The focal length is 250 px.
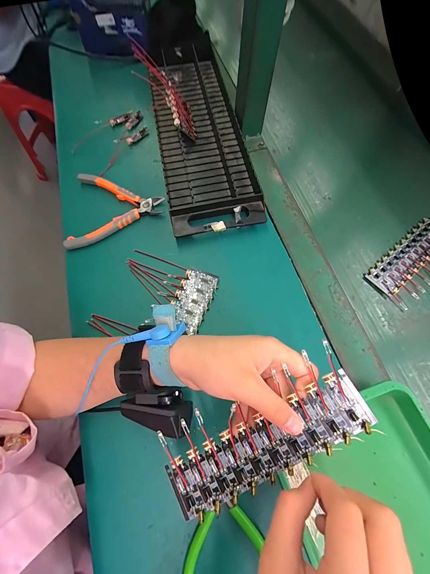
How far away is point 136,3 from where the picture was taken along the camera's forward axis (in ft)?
1.378

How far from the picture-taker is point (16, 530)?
0.167 metres

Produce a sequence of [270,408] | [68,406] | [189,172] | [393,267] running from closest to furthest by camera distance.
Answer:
[270,408]
[68,406]
[393,267]
[189,172]

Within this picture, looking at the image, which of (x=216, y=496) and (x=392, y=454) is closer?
(x=216, y=496)

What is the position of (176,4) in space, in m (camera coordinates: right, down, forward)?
(-0.067, -0.493, 0.441)

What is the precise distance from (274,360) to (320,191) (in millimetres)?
318

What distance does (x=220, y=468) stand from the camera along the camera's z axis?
0.198 meters

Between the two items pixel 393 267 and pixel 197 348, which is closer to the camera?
pixel 197 348

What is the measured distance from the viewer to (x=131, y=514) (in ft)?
0.833

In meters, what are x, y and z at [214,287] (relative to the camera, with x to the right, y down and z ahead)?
(-0.001, 0.000, 0.330)

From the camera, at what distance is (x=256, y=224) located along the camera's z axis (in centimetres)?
36.2

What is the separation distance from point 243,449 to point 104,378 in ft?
0.441

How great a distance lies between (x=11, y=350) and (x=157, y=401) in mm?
144

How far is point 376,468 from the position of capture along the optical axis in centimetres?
25.9

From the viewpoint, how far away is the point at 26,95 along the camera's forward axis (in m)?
1.044

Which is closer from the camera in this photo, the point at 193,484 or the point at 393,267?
the point at 193,484

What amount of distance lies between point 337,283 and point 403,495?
23.1cm

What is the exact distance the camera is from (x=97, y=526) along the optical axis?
25.2 centimetres

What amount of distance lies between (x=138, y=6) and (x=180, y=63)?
10.0cm

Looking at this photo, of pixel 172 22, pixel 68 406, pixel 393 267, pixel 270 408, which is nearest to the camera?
pixel 270 408

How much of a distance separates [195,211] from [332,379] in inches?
10.73

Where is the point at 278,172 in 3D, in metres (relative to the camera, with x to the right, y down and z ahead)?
(0.103, -0.187, 0.410)

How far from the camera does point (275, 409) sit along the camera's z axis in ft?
0.592
